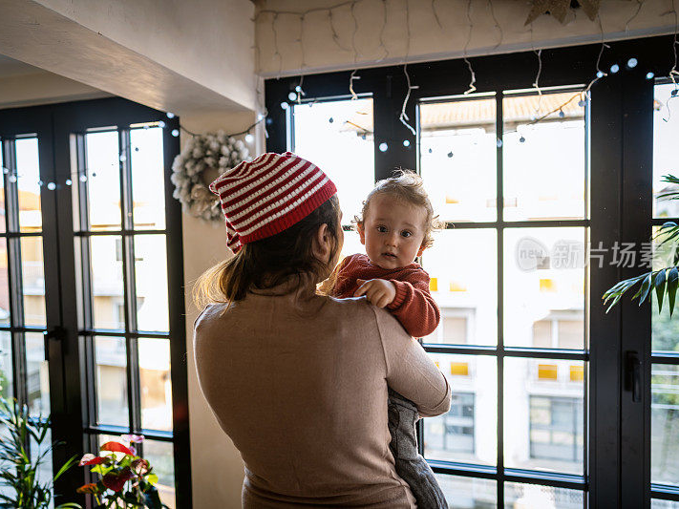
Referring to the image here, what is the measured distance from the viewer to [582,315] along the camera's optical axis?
5.96 ft

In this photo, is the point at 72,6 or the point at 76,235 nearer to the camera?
the point at 72,6

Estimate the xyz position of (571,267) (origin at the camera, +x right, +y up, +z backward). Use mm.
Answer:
(899, -52, -1780)

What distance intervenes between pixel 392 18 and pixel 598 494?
78.8 inches

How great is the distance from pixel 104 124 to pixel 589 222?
223 cm

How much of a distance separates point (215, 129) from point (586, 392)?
1877 mm

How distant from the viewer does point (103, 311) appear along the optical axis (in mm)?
2438

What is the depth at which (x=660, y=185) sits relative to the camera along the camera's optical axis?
1.66m

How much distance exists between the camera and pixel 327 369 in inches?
30.8

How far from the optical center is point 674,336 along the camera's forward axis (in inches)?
66.9

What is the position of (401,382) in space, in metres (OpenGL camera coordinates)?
(0.12, -0.24, -0.88)

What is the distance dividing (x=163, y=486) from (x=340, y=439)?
2.04m

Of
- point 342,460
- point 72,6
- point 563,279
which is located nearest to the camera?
point 342,460

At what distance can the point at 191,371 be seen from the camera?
215cm

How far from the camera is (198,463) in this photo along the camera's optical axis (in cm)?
216

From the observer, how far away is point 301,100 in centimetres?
203

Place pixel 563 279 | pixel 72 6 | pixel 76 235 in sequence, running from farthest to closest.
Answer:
pixel 76 235 → pixel 563 279 → pixel 72 6

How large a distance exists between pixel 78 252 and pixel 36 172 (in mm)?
505

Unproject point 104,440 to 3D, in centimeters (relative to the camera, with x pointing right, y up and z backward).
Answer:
(-126, -100, -251)

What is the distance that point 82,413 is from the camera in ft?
8.01

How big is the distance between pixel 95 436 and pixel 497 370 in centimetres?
209

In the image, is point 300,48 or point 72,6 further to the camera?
point 300,48

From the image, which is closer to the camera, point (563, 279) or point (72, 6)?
point (72, 6)
